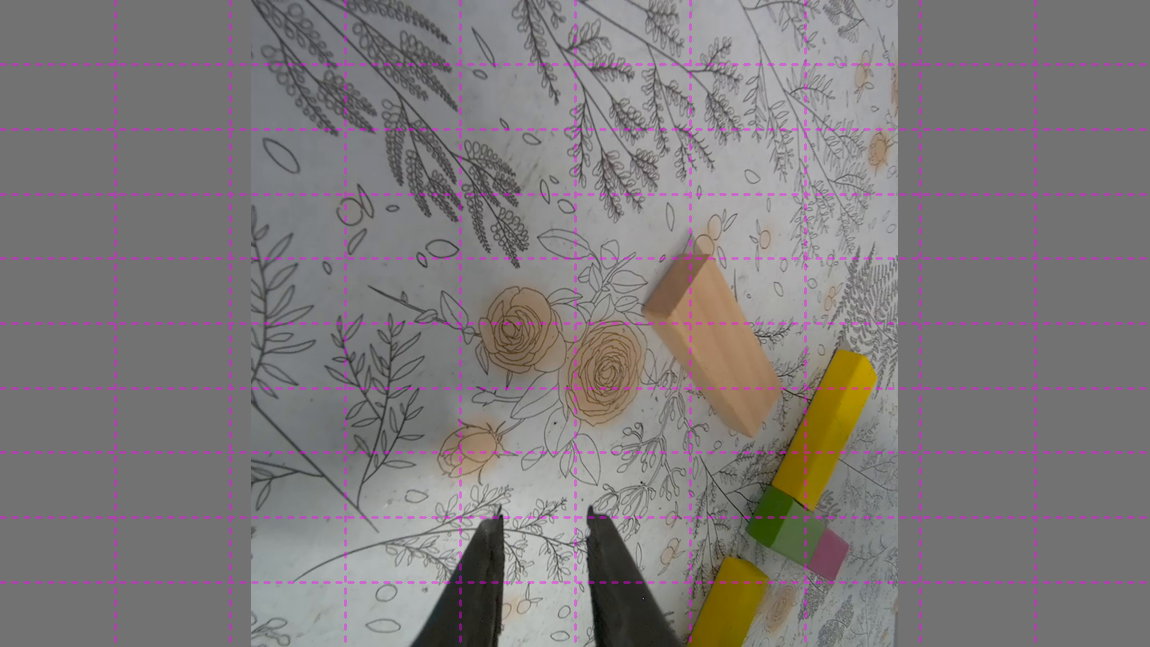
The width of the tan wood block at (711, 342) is 34 mm.
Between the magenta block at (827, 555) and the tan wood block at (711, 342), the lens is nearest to the tan wood block.
